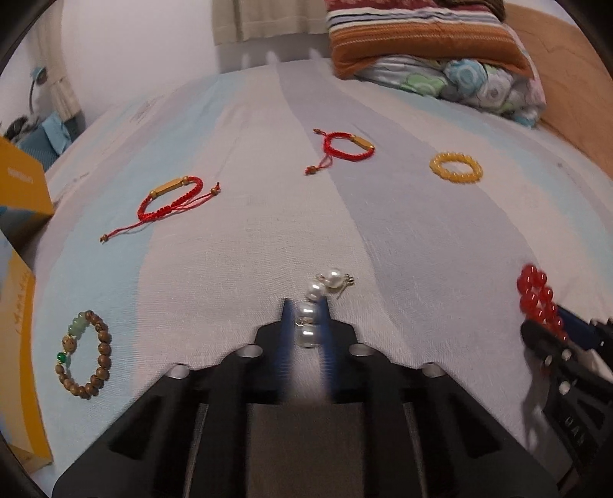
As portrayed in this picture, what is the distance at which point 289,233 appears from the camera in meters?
0.145

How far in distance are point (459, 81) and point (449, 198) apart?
62.8 centimetres

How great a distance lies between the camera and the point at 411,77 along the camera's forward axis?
51.7 centimetres

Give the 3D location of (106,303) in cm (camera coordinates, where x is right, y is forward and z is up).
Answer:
(-13.2, 11.4, -3.4)

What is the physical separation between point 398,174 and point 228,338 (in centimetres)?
18.3

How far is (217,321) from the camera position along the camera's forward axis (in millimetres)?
109

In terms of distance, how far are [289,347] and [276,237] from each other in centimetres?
7.5

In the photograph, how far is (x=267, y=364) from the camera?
75 millimetres

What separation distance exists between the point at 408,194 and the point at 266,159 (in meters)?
0.135

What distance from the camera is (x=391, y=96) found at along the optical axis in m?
0.467

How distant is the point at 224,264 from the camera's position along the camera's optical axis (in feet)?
0.430

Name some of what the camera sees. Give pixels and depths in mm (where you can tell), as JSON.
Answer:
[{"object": "striped bed sheet", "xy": [268, 238], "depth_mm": 143}, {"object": "orange cardboard box", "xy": [23, 184]}, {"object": "gold tube", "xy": [363, 143], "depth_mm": 227}, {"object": "yellow bead bracelet", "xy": [456, 167]}]

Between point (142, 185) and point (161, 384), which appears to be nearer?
point (161, 384)

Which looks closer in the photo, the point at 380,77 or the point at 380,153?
the point at 380,153

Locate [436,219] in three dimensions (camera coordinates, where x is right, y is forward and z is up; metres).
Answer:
(0.095, 0.150, 0.024)

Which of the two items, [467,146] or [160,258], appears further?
[467,146]

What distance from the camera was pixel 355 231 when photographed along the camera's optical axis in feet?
0.472

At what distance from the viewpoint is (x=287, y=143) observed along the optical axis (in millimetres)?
244
